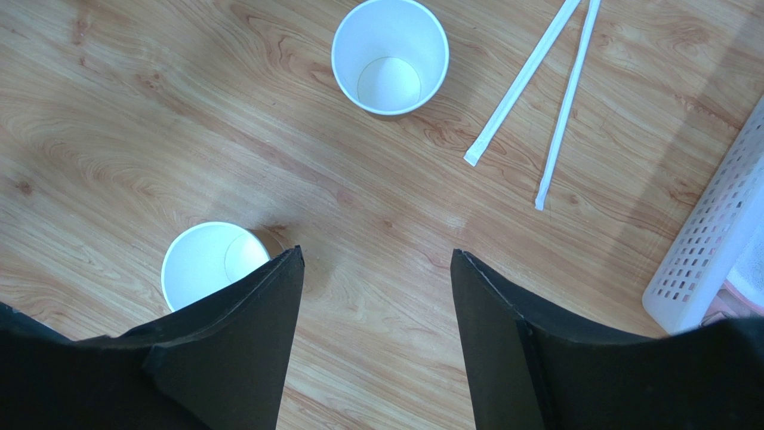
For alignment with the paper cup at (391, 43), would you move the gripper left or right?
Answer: right
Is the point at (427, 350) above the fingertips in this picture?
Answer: no
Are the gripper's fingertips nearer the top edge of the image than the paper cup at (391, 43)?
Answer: no
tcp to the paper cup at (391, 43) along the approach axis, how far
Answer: about 0.252 m
